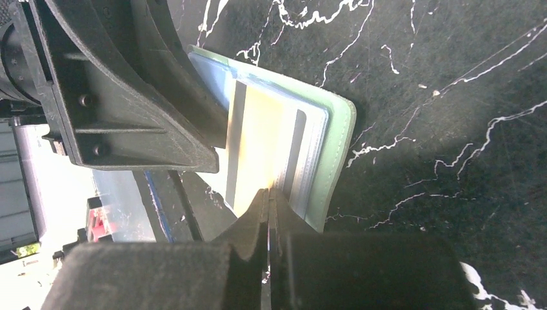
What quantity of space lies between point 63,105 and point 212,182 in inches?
4.27

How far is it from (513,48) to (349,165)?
7.1 cm

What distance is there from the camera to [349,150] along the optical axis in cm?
13.1

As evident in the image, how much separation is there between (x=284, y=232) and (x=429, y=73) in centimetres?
7.6

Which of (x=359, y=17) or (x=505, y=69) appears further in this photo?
(x=359, y=17)

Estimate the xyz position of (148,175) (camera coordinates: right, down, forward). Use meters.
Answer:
(-0.169, 0.024, 0.375)

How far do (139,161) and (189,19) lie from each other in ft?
0.414

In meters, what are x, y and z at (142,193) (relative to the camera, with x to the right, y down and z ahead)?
(-0.191, 0.052, 0.404)

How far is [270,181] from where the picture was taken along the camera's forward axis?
0.155m

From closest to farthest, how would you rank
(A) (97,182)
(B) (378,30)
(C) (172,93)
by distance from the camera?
(B) (378,30) → (C) (172,93) → (A) (97,182)

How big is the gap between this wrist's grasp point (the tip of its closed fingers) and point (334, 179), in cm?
4.0

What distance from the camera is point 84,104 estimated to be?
14.8 cm

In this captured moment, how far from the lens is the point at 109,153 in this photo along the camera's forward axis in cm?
16.6

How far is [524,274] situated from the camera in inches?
3.53

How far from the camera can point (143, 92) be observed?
14.4 centimetres

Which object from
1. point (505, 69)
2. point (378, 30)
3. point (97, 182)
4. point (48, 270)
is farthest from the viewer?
point (48, 270)

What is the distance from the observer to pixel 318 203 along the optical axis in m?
0.143

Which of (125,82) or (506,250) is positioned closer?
(506,250)

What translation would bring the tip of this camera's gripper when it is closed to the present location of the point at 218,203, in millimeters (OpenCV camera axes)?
(-39, 21, 88)

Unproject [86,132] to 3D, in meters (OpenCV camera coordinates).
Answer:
(-0.102, -0.014, 0.151)

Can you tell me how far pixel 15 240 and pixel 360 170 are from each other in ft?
7.634

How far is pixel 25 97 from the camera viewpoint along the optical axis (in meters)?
0.176

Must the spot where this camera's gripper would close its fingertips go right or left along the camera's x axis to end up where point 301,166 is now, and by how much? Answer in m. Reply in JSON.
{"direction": "right", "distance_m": 0.021}

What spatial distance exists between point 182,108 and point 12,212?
7.479 feet

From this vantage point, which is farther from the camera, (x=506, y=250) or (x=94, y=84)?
(x=94, y=84)

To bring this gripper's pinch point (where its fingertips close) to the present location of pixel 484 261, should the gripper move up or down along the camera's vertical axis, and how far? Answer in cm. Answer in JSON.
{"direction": "down", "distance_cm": 1.9}

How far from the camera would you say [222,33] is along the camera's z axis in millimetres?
191
